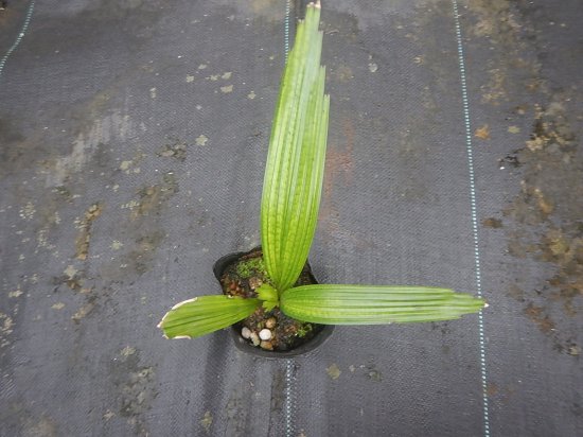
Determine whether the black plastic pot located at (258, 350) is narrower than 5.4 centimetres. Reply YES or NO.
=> NO
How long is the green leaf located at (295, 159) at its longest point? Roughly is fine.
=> 24 centimetres
